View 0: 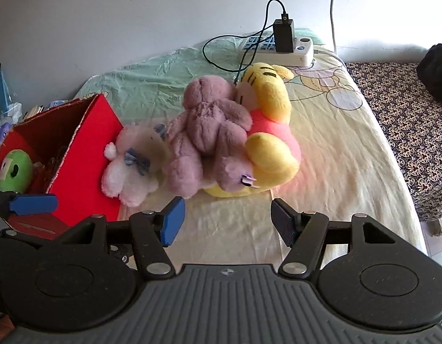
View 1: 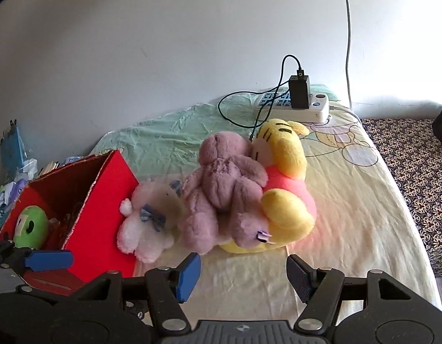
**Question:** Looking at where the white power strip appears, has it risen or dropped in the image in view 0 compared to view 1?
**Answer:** risen

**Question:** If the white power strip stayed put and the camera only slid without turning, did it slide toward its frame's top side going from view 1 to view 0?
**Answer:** no

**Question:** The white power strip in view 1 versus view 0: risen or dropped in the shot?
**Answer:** dropped

